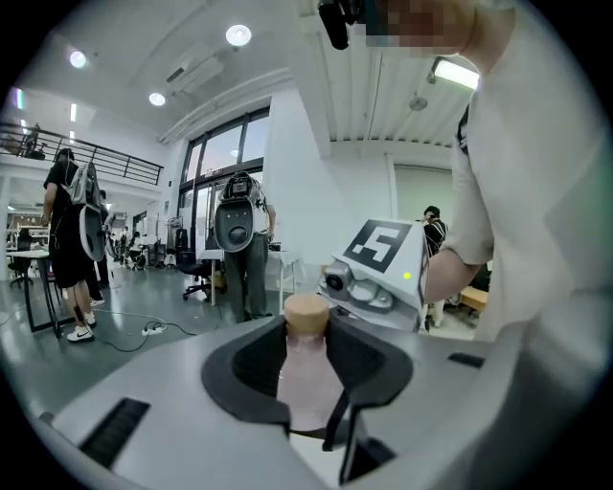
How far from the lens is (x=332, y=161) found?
2.376m

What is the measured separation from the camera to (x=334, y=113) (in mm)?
1607

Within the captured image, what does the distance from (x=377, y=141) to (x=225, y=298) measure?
11.994 feet

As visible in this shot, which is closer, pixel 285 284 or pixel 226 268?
pixel 226 268

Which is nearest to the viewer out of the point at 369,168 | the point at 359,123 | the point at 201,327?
the point at 201,327

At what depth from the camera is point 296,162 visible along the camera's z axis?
2550 mm

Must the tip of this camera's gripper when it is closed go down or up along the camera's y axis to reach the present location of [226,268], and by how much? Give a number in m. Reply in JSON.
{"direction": "down", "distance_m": 0.179}

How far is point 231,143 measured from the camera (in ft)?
10.953

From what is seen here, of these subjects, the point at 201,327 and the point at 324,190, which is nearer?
the point at 201,327

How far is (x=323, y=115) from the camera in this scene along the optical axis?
4.840ft

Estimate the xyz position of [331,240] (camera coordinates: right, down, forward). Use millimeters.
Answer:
(448, -66, 2414)

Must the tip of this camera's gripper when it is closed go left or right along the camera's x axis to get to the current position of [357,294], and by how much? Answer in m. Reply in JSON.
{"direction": "right", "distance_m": 0.039}

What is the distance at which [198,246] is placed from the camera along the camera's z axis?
3.555 metres

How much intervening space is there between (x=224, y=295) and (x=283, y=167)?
2.554m

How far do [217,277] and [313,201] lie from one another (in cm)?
209.6

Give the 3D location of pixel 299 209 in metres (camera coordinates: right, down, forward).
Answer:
(-0.107, -0.637, 2.542)

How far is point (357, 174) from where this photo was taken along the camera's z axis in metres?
2.280

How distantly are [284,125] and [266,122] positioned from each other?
3.238 ft

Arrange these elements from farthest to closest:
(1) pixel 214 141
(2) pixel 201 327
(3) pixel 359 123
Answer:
(1) pixel 214 141, (3) pixel 359 123, (2) pixel 201 327

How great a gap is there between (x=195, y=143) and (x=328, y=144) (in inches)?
196.93

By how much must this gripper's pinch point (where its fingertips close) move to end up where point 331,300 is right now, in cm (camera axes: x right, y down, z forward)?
(2.1, 0.7, 3.9)

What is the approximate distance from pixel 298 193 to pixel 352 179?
39.23 inches

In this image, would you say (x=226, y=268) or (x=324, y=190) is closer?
(x=226, y=268)

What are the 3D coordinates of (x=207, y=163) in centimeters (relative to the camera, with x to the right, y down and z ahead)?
(-295.8, -247.1, 355.0)

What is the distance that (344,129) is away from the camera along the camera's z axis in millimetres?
1951

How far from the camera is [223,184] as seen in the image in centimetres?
335.3

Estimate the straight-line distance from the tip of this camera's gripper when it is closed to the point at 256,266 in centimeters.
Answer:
124.0
